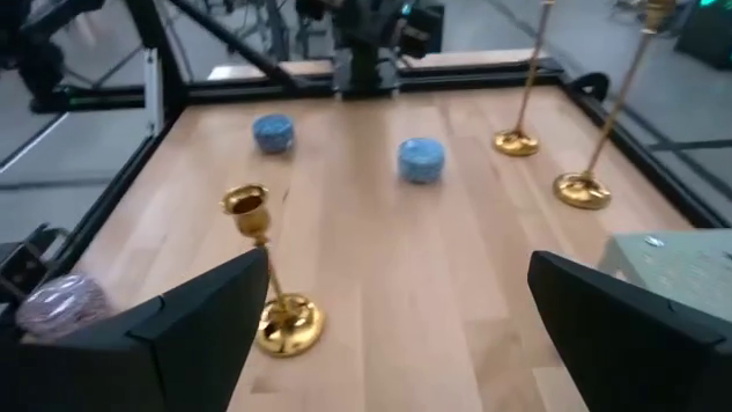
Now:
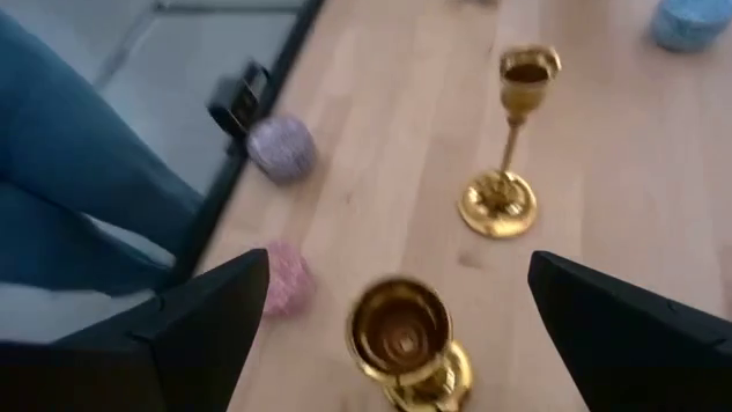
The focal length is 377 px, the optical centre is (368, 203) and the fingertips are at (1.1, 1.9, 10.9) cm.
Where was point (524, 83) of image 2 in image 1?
[248, 212]
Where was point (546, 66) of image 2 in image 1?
[260, 195]
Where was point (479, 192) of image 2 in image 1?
[267, 317]
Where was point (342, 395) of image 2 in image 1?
out of view
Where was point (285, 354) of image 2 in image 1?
out of view
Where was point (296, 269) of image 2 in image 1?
out of view
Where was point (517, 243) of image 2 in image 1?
[310, 352]
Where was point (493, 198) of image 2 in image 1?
[280, 317]
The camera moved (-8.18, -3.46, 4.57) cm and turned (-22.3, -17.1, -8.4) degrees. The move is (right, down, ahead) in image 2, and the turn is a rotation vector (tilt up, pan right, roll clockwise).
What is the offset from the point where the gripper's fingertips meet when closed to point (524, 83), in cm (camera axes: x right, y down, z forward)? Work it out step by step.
Same point in image 1: (248, 212)
Lens distortion: small
Without the rotation = (248, 212) rotated by (22.3, 17.1, 8.4) degrees = (372, 51)
Disparity in x = 372 - 524 = -152 px
Pixels from centre = 372 - 368 = 4 px
Depth = (focal length * move right - pixels from centre * move ahead) / disparity = (377 * (-8.18) - 4 * 4.57) / (-152) = (-3083.86 - 18.28) / (-152) = -3102.14 / (-152) = 20.4 cm
Right of the camera = (x - centre x) * depth / focal length = (524 - 368) * 20.4 / 377 = 8.4 cm
Down from the camera = (y - centre y) * depth / focal length = (83 - 203) * 20.4 / 377 = -6.5 cm
From the fingertips = (right, down, depth) - fingertips = (8.4, -6.5, 20.4) - (1.1, 1.9, 10.9) = (7.3, -8.4, 9.5) cm
Between the fingers? no
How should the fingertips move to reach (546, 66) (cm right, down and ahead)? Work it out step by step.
Same point in image 1: (260, 195)
Lens distortion: small
Without the rotation = (260, 195) rotated by (22.3, 17.1, 8.4) degrees = (386, 33)
Disparity in x = 386 - 546 = -160 px
Pixels from centre = 386 - 368 = 18 px
Depth = (focal length * move right - pixels from centre * move ahead) / disparity = (377 * (-8.18) - 18 * 4.57) / (-160) = (-3083.86 - 82.26) / (-160) = -3166.12 / (-160) = 19.8 cm
Right of the camera ≈ 9.5 cm
Down from the camera ≈ -7.2 cm
From the fingertips = (right, down, depth) - fingertips = (9.5, -7.2, 19.8) - (1.1, 1.9, 10.9) = (8.4, -9.1, 8.9) cm
Between the fingers? no
